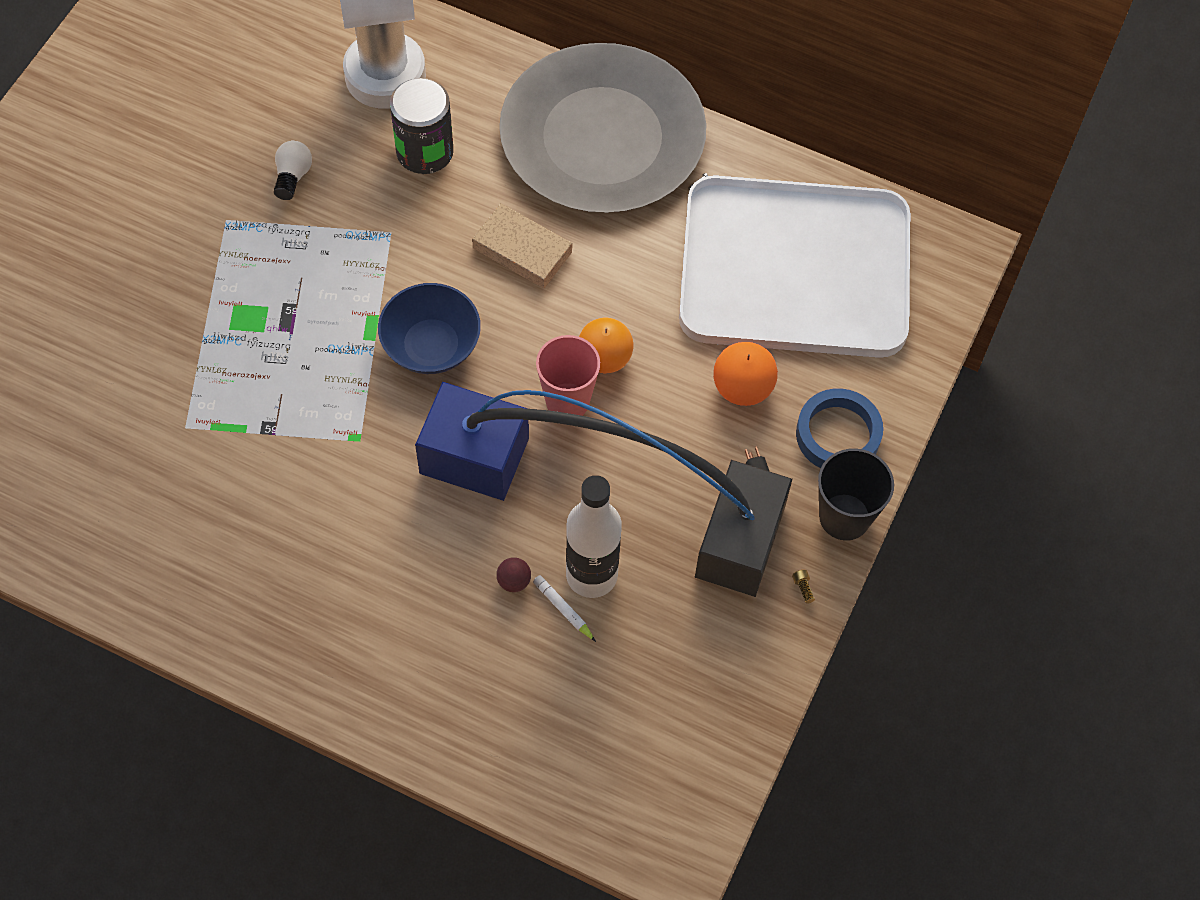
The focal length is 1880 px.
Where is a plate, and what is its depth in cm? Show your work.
Position in the image: (602, 127)
Edges: (499, 127), (705, 127)
Span in pixels = 705 − 499 = 206 px
Actual span ≈ 26.6 cm
Distance from the camera = focal length × actual span / span in pixels = 1880 × 26.6 / 206 = 242.8 cm
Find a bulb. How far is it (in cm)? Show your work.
Position in the image: (291, 167)
Edges: (292, 197), (294, 141)
Span in pixels = √((294 − 292)² + (197 − 141)²) = 56 px
Actual span ≈ 7.2 cm
Distance from the camera = focal length × actual span / span in pixels = 1880 × 7.2 / 56 = 241.7 cm
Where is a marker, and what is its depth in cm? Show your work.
Position in the image: (562, 606)
Edges: (535, 578), (595, 641)
Span in pixels = √((595 − 535)² + (641 − 578)²) = 87 px
Actual span ≈ 10.1 cm
Distance from the camera = focal length × actual span / span in pixels = 1880 × 10.1 / 87 = 218.3 cm
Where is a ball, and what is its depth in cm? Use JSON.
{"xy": [513, 574], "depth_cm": 212.2}
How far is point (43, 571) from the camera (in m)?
2.15
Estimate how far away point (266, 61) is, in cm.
248.3
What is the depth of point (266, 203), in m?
2.38
